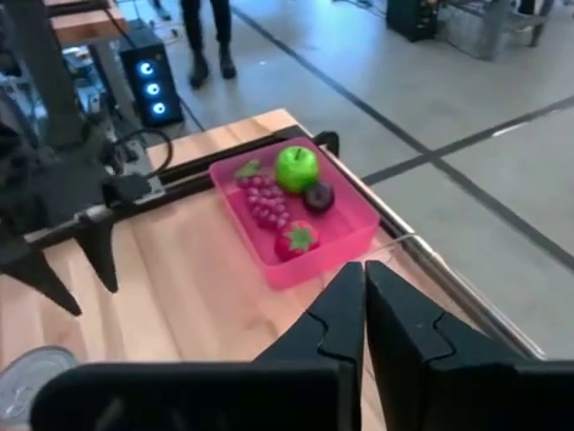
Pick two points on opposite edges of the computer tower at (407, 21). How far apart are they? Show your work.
Actual span ≈ 45.3 cm
Endpoints: (386, 21), (436, 21)
Apparent span = 436 - 386 = 50 px
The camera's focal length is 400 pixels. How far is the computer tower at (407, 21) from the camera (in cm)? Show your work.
Depth = focal length · actual span / apparent span = 400 · 45.3 / 50 = 362.4 cm
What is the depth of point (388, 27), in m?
3.66
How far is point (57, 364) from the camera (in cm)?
44.7
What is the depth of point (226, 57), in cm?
294.7
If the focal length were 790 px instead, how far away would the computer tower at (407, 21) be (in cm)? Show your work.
Depth = focal length · actual span / apparent span = 790 · 45.3 / 50 = 715.7 cm
